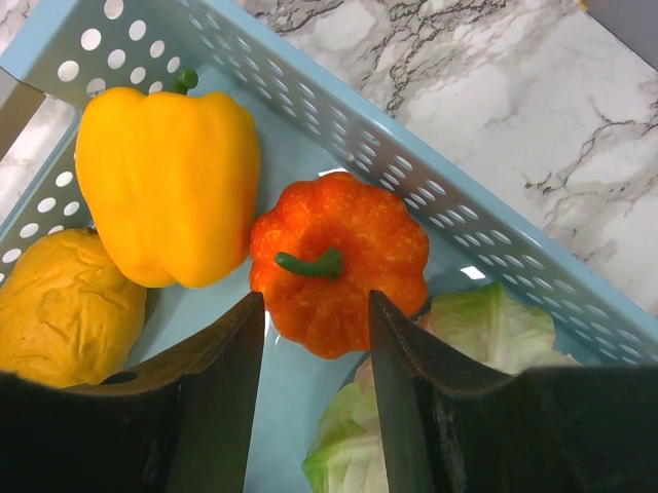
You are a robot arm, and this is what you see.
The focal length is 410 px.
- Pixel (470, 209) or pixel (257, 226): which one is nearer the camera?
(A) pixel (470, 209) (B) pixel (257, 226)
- A
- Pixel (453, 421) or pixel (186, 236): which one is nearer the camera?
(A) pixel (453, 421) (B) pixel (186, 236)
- A
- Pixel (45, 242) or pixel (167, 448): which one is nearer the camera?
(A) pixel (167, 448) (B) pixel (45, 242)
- A
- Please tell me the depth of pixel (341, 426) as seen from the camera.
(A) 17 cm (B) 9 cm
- A
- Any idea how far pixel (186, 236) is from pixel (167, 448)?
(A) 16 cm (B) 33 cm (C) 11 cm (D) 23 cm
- C
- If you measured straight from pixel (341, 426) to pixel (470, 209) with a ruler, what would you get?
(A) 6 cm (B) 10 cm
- B
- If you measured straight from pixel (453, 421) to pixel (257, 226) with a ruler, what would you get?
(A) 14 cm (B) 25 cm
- A
